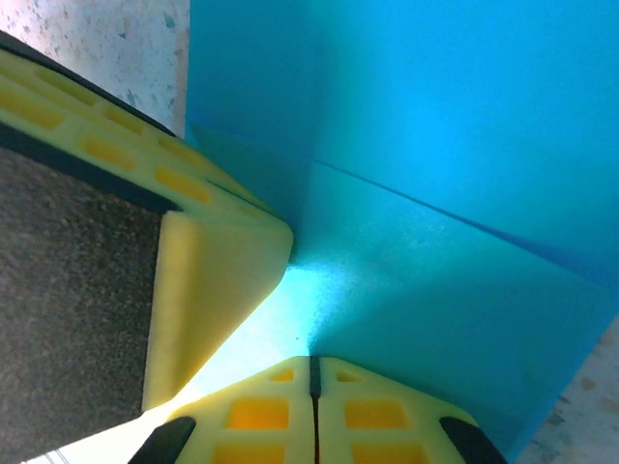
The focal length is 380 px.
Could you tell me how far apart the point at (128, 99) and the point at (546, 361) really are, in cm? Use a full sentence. The actual distance between the point at (128, 99) and the point at (546, 361) is close to 11.8 centimeters.
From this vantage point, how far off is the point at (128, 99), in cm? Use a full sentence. The camera is separated from the point at (128, 99) by 10.7 centimeters.
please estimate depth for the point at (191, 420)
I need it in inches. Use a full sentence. The point at (191, 420) lies at roughly 2.4 inches from the camera.
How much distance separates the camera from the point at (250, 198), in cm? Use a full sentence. Seen from the camera, the point at (250, 198) lies at a depth of 8.3 centimeters.
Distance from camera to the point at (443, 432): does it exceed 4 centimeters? yes
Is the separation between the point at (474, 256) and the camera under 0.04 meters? no
